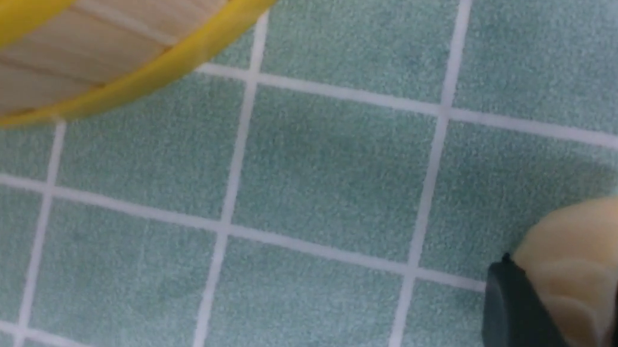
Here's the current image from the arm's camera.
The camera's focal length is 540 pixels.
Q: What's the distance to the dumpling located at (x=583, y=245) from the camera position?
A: 0.105 meters.
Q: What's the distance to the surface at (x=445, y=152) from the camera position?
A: 0.125 meters.
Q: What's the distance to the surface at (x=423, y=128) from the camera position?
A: 0.126 meters.
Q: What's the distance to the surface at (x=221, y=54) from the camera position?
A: 0.135 meters.
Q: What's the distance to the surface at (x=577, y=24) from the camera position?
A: 0.119 meters.
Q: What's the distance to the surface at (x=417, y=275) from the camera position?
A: 0.128 meters.
